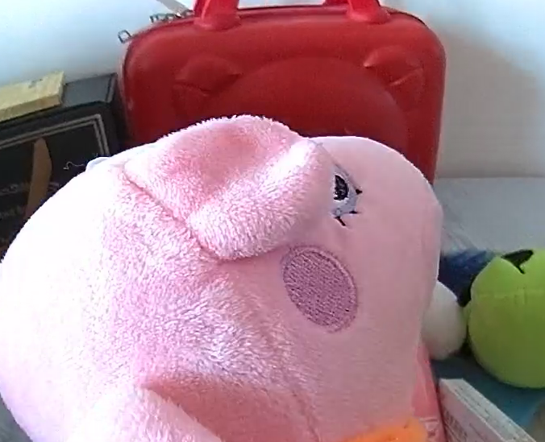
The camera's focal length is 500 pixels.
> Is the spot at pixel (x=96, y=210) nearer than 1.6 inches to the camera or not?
no
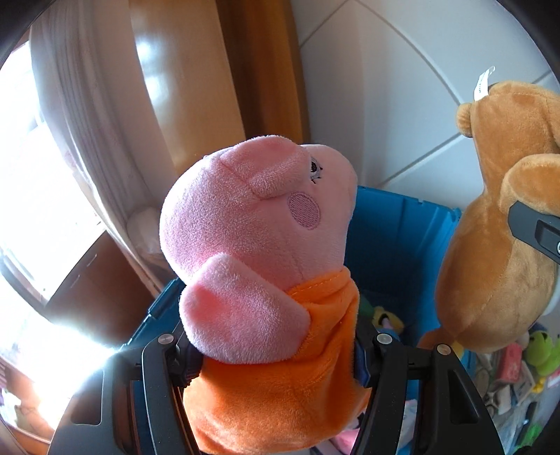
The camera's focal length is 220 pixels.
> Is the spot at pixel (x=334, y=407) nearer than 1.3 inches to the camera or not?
no
